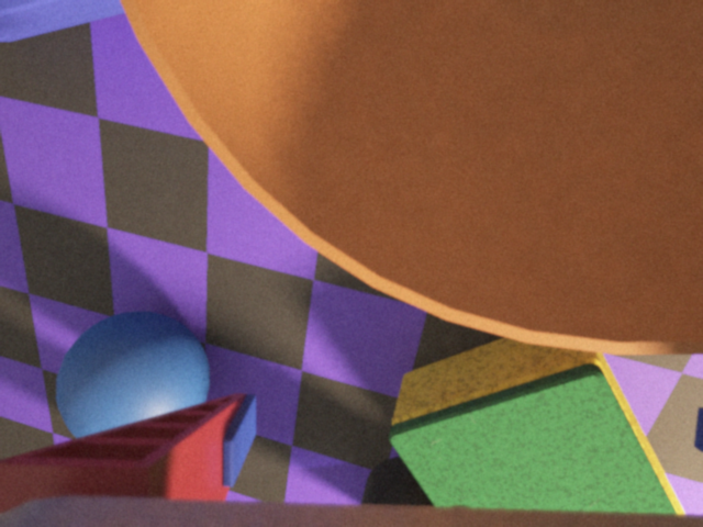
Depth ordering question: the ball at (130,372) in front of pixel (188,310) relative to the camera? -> yes
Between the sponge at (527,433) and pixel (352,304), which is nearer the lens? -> the sponge at (527,433)
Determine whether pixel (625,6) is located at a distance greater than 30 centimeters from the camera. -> no
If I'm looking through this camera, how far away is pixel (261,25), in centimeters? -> around 12.2 centimeters
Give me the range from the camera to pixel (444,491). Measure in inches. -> around 7.0 inches
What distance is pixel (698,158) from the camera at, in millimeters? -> around 126 millimeters
